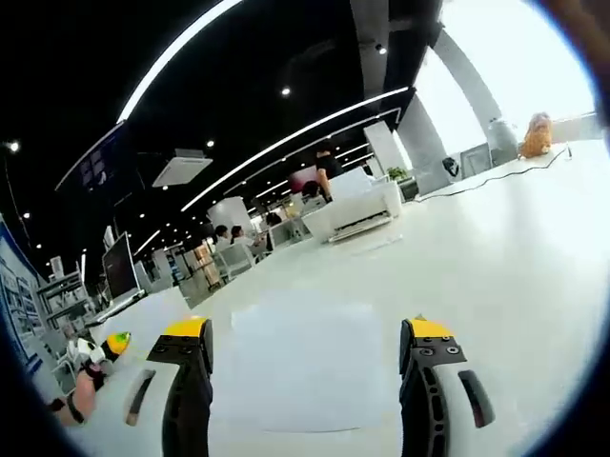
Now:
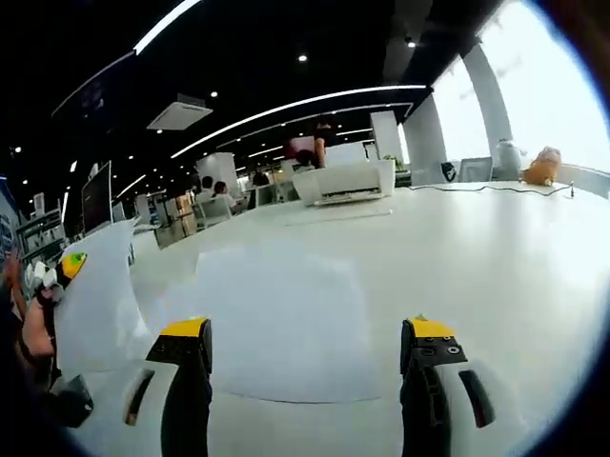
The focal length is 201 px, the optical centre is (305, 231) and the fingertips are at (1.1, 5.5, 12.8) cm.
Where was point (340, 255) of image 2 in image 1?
[361, 293]
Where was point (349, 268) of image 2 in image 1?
[368, 310]
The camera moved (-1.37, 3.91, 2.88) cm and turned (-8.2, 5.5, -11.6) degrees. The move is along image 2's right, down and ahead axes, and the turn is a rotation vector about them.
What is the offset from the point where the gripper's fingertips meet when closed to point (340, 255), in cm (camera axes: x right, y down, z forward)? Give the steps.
In image 1: (361, 293)
Lens distortion: too large to triangulate
Depth by eye ≈ 28.9 cm
Right of the camera ≈ 5.1 cm
Down from the camera ≈ 3.6 cm
Offset = (right, down, depth) − fingertips = (5.1, 3.6, 28.9) − (1.1, 5.5, 12.8) = (4.0, -1.9, 16.1) cm
Between the fingers? no
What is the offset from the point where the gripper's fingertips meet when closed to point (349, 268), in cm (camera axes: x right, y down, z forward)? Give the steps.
In image 1: (368, 310)
Lens distortion: too large to triangulate
Depth by eye ≈ 24.2 cm
Right of the camera ≈ 5.4 cm
Down from the camera ≈ 4.7 cm
Offset = (right, down, depth) − fingertips = (5.4, 4.7, 24.2) − (1.1, 5.5, 12.8) = (4.3, -0.8, 11.4) cm
Between the fingers? no
